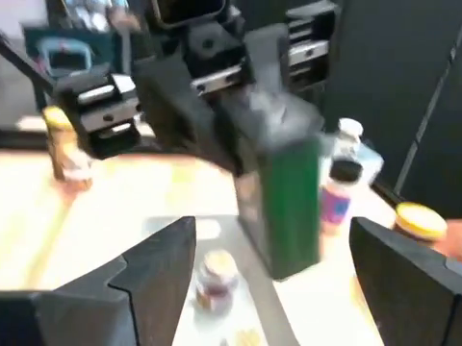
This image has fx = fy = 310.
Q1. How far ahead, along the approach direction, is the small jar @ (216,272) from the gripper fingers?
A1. roughly 5.8 inches

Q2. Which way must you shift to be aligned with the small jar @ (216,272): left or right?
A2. left

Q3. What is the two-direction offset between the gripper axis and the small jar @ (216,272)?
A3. 1.4 inches left and 5.3 inches down

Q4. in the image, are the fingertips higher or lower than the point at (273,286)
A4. higher

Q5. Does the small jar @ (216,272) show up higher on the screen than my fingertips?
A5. no

